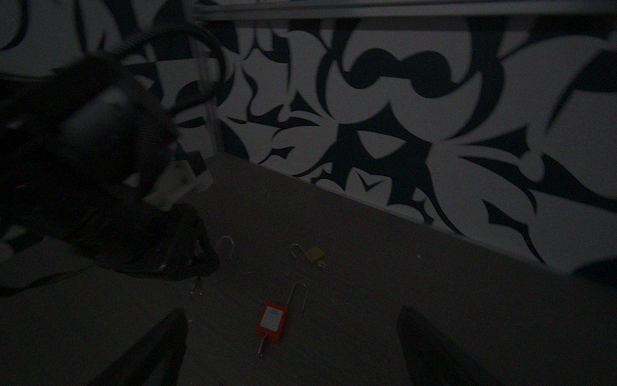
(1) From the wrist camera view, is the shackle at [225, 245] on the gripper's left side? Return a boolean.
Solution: true
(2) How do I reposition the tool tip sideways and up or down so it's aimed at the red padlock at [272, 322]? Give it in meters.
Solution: 0.032 left, 0.223 down
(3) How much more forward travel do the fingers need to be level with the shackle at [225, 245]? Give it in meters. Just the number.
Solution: 0.316
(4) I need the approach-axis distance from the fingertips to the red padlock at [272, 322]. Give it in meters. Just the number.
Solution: 0.151
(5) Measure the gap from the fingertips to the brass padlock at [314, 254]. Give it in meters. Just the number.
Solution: 0.362
